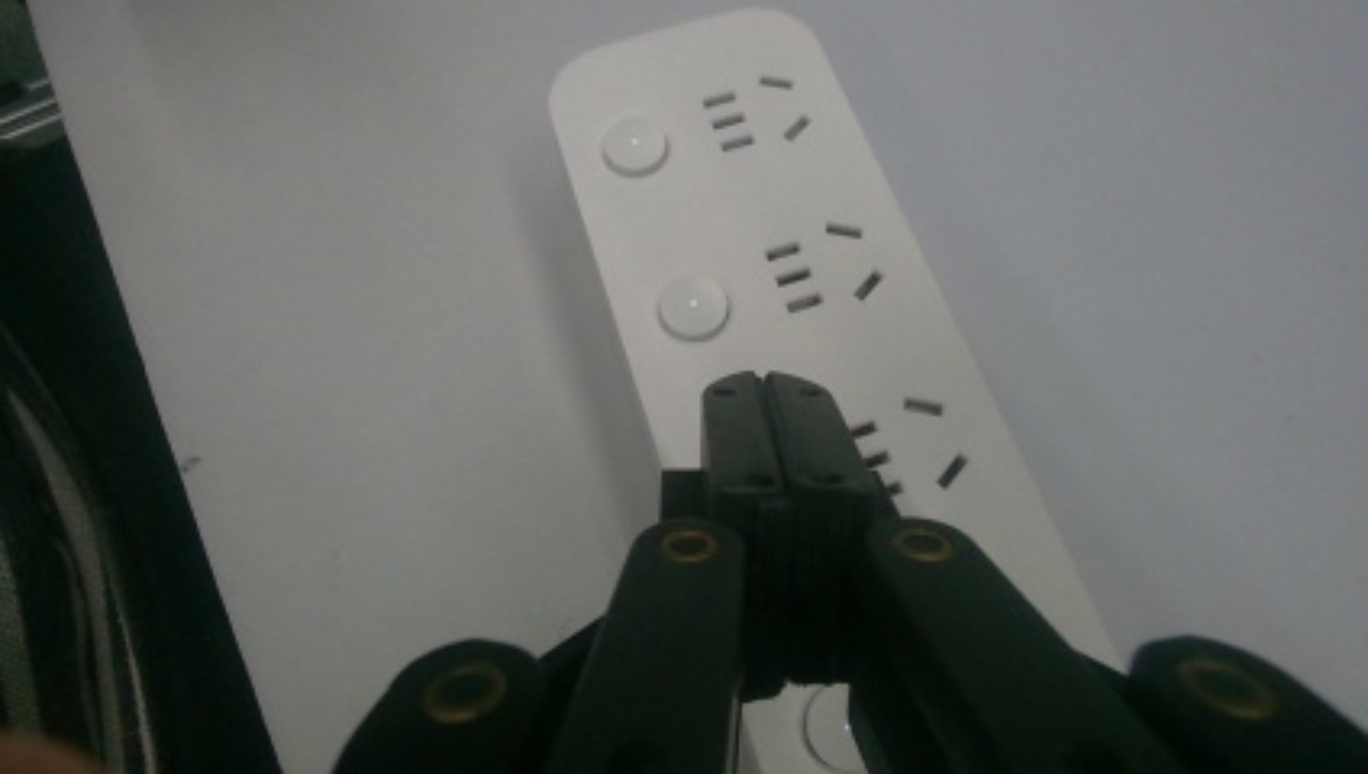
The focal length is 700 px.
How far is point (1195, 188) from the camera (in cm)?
19.0
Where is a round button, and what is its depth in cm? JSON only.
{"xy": [695, 304], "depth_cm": 14.6}
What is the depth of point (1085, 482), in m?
0.166
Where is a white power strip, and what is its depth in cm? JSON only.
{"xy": [766, 272], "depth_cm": 15.0}
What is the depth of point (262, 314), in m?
0.184
